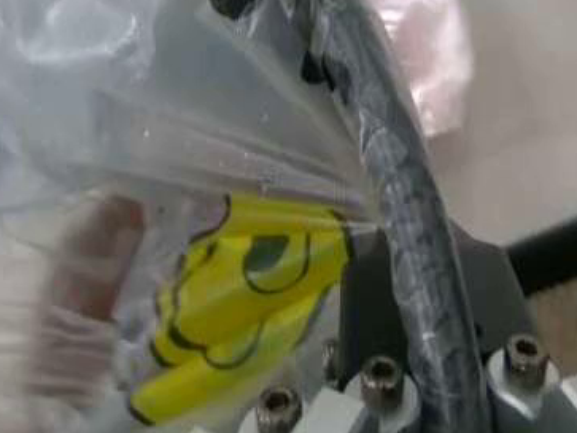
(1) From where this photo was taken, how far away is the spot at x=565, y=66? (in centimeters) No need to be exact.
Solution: Maybe 37 cm.
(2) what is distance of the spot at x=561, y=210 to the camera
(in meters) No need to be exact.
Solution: That's 0.42 m.
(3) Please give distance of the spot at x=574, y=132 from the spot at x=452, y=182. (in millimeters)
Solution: My estimate is 104 mm.
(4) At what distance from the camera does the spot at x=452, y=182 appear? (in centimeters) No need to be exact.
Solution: It's 44 cm away.
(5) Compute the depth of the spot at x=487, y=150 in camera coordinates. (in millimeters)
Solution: It's roughly 420 mm from the lens.
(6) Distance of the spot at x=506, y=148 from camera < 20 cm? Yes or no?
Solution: No
